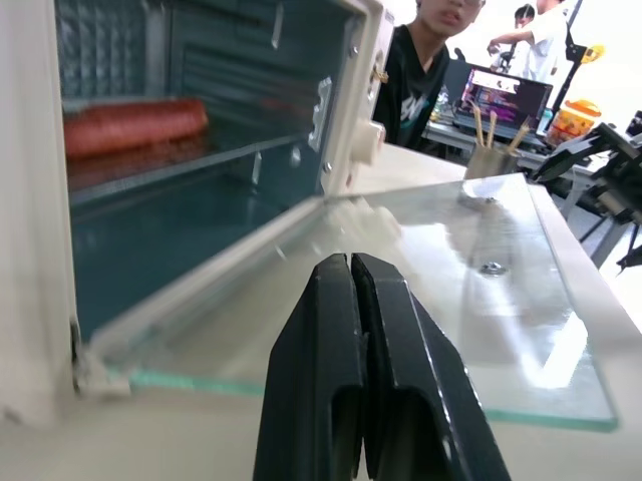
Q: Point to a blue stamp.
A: Not in view.
